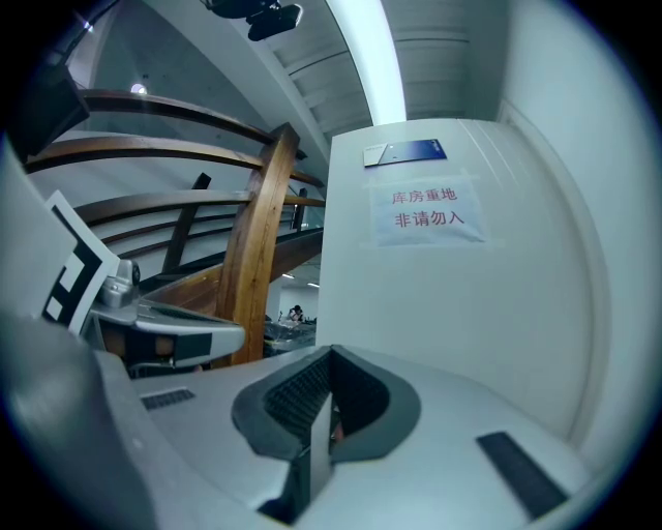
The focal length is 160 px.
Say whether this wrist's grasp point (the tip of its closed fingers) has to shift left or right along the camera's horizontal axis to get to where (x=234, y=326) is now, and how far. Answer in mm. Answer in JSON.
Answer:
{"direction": "left", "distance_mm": 92}

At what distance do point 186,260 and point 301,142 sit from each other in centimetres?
159.2

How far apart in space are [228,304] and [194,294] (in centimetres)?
13.5

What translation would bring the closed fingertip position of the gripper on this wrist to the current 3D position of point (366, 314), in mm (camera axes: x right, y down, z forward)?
(89, 62, 254)

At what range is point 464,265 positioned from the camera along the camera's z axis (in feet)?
0.987

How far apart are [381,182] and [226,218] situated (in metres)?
2.050

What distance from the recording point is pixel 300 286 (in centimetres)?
415.5

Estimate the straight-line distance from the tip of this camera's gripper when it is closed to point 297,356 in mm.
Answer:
22

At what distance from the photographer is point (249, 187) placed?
0.648 m

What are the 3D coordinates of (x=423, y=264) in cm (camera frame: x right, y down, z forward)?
(21.6, -0.4, 34.0)

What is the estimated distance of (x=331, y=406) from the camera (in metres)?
0.325

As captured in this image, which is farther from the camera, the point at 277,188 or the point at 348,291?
the point at 277,188

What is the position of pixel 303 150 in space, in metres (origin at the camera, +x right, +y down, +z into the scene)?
(-0.211, -0.845, 0.983)

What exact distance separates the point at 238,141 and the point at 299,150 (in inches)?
47.83

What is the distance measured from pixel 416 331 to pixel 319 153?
4.059ft

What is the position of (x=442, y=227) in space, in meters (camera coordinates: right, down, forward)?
(0.277, -0.098, 0.341)

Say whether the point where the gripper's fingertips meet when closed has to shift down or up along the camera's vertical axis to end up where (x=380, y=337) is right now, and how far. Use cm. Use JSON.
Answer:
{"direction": "down", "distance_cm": 11.3}

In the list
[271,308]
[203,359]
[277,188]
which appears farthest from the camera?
[271,308]

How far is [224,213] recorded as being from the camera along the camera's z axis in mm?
1737

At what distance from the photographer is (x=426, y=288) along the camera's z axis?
325 millimetres

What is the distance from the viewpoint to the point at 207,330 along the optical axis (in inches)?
3.94

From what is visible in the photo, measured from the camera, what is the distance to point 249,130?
57.0 centimetres

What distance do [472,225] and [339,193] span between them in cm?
39.7

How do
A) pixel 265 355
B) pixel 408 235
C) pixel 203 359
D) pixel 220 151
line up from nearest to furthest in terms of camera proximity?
pixel 203 359
pixel 408 235
pixel 220 151
pixel 265 355

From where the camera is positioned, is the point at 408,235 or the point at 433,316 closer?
the point at 433,316

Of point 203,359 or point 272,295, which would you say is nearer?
point 203,359

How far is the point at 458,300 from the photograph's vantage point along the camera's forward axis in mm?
290
